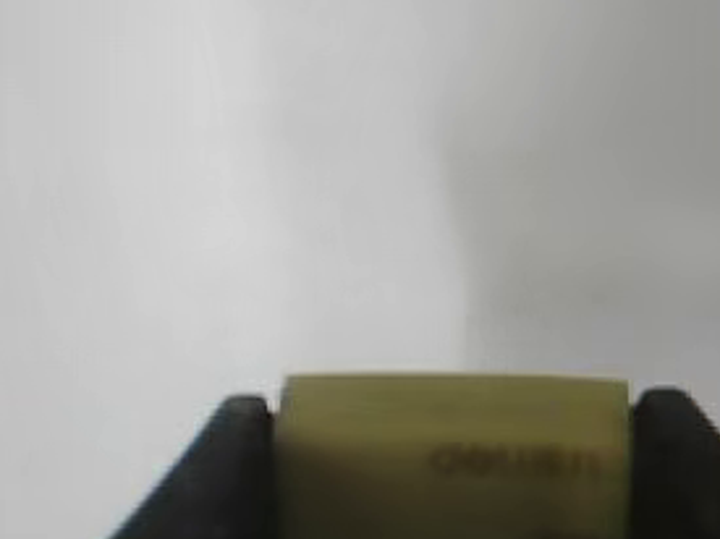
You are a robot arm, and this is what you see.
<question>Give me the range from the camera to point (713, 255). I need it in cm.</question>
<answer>16.8 cm</answer>
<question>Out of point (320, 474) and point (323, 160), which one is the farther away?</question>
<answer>point (323, 160)</answer>
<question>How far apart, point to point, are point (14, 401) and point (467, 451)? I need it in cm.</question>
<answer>10.5 cm</answer>
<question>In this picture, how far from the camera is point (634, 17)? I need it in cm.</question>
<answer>15.9 cm</answer>
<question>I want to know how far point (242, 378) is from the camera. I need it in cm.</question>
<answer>18.6 cm</answer>
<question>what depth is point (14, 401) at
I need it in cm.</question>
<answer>19.3 cm</answer>
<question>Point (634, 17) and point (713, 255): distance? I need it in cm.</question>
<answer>3.4 cm</answer>
